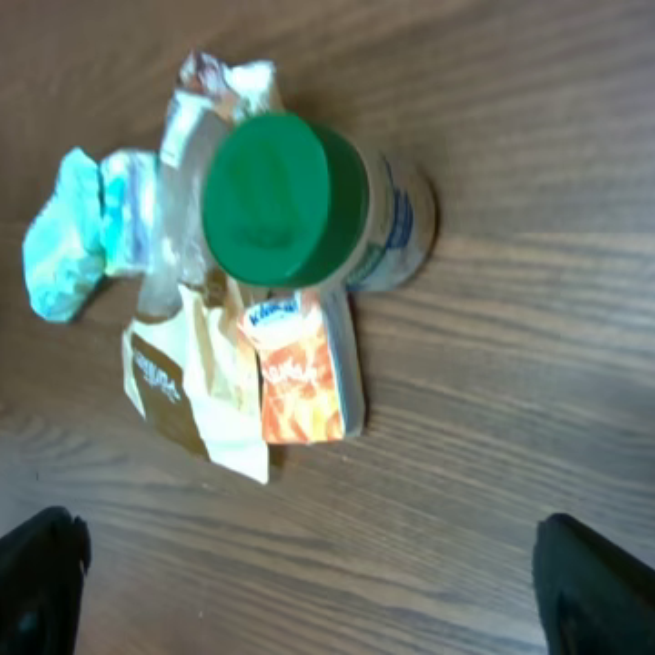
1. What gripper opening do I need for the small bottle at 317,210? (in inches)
I'd estimate 2.2 in.
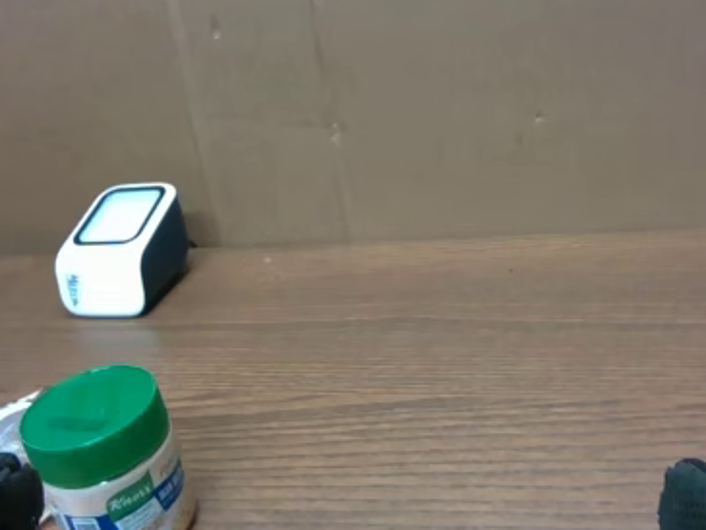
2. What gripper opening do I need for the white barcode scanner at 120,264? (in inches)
I'd estimate 4.7 in.
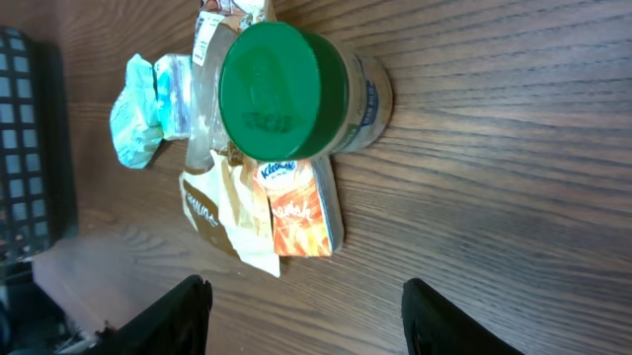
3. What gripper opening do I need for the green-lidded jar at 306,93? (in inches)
I'd estimate 2.2 in.
